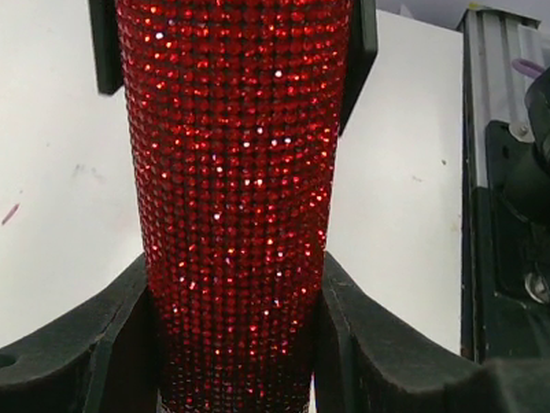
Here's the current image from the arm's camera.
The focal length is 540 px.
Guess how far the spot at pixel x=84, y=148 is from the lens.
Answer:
Roughly 452mm.
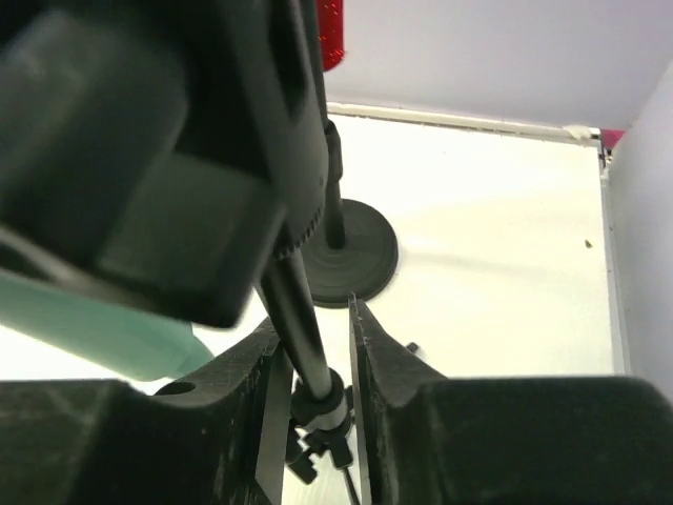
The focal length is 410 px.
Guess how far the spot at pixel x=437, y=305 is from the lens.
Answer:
Roughly 351mm.
